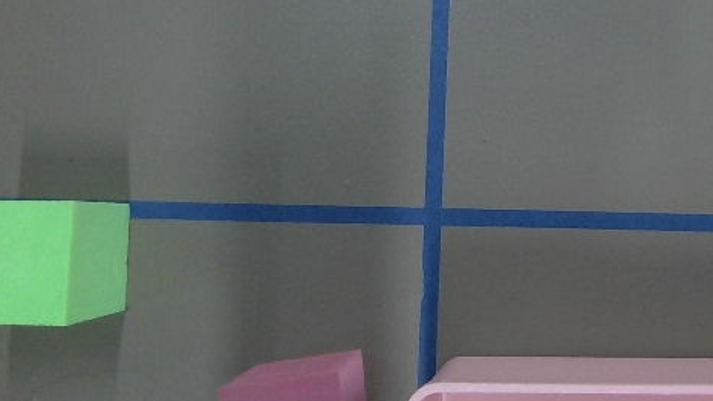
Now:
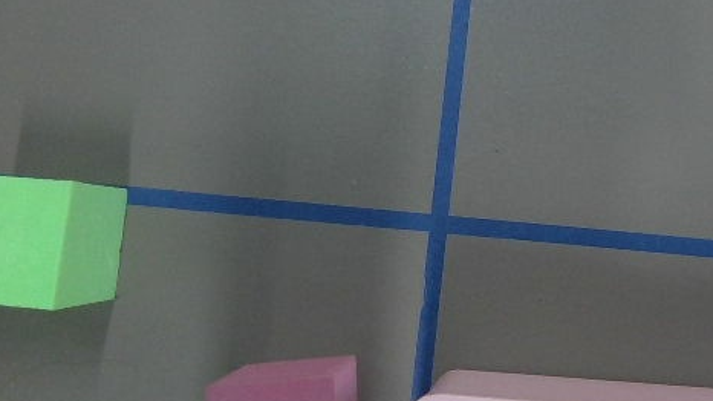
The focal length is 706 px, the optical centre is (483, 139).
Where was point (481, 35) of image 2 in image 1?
[462, 29]
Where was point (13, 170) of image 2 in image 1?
[16, 194]
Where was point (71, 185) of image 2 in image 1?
[73, 205]
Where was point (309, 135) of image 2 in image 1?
[301, 139]
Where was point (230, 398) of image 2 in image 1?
[240, 399]
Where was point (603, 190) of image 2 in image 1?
[592, 173]
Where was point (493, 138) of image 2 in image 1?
[480, 130]
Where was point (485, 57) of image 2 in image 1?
[468, 50]
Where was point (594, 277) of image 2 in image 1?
[588, 259]
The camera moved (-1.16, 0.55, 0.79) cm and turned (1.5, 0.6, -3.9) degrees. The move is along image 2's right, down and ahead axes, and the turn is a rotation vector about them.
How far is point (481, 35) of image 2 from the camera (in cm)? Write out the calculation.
Match in image 1: (462, 29)
Lens distortion: small
Without the rotation = (462, 29) rotated by (-1.5, -0.6, 3.9) degrees = (462, 46)
Parallax in x = 462 - 481 = -19 px
Pixels from centre = 462 - 483 = -21 px
Depth = (focal length * move right - pixels from centre * move ahead) / parallax = (706 * (-1.16) - (-21) * 0.79) / (-19) = (-818.96 - (-16.59)) / (-19) = -802.37 / (-19) = 42.2 cm
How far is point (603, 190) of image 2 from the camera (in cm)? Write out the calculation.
Match in image 1: (592, 173)
Lens distortion: small
Without the rotation = (592, 173) rotated by (-1.5, -0.6, 3.9) degrees = (581, 199)
Parallax in x = 581 - 603 = -22 px
Pixels from centre = 581 - 483 = 98 px
Depth = (focal length * move right - pixels from centre * move ahead) / parallax = (706 * (-1.16) - 98 * 0.79) / (-22) = (-818.96 - 77.42) / (-22) = -896.38 / (-22) = 40.7 cm
